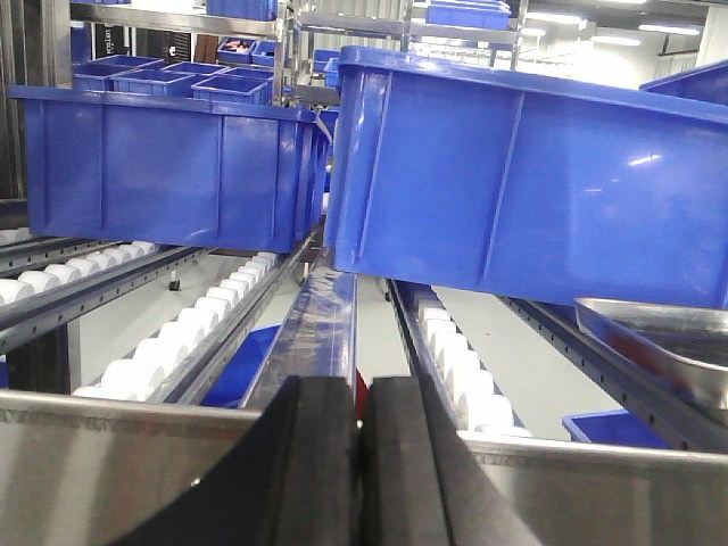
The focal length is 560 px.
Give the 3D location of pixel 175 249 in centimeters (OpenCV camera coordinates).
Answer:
(-22.1, 0.2, 71.7)

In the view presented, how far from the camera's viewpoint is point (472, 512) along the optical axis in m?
0.068

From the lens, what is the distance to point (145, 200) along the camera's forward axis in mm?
680

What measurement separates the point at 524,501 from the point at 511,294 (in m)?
0.316

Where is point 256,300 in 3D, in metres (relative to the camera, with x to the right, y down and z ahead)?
(-0.083, 0.048, 0.503)

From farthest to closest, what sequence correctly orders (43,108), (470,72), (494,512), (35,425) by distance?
(43,108), (470,72), (35,425), (494,512)

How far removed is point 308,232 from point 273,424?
2.362ft

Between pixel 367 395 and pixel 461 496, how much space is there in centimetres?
2.8

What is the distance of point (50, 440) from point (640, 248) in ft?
1.457

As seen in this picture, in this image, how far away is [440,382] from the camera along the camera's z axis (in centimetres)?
33.8

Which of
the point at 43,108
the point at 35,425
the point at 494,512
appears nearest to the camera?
the point at 494,512

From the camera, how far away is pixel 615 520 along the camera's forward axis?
16.7cm

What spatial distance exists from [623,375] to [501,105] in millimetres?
214

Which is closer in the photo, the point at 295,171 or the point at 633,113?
the point at 633,113

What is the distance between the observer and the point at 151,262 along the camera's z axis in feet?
2.084

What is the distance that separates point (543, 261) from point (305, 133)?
0.353 metres

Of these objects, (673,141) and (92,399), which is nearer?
(92,399)

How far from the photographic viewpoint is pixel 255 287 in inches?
20.93

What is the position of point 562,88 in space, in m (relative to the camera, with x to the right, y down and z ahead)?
(0.162, -0.122, 0.432)

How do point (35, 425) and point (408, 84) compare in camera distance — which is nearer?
point (35, 425)

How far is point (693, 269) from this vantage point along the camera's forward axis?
467 mm

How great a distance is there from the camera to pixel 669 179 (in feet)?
1.479

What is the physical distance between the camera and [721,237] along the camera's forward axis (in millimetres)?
462
